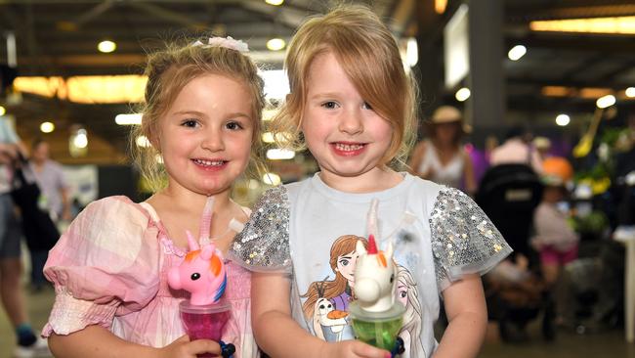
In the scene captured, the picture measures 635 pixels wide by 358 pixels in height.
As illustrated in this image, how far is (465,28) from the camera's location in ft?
32.5

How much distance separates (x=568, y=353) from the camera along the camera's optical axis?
4844 mm

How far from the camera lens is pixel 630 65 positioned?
36.6 feet

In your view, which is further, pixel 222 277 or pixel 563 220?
pixel 563 220

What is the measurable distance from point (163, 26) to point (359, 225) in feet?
47.5

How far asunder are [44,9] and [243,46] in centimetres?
1414

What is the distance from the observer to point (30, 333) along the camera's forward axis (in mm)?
4727

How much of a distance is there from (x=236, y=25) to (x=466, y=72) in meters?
7.15

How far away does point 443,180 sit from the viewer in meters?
5.45

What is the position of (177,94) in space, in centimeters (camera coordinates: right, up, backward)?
(-31, 18, -174)

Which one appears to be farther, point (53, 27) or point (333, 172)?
point (53, 27)

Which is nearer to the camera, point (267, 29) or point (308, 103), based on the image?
point (308, 103)

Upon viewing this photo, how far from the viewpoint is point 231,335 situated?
1.66 metres

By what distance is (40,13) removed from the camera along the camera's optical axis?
15.0m

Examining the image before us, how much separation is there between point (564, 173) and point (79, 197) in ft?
21.9

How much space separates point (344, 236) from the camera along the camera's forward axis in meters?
1.53

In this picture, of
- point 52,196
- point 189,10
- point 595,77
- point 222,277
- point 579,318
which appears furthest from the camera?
point 189,10

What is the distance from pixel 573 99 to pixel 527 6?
12.3 feet

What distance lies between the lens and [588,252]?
6.00 m

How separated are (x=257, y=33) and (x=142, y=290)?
48.1 feet

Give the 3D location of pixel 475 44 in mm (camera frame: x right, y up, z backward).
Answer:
(1915, 1631, -9719)

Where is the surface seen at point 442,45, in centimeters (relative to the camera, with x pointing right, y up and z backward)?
(194, 207, -1245)

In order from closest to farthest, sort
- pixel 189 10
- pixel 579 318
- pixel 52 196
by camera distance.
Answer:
pixel 579 318, pixel 52 196, pixel 189 10
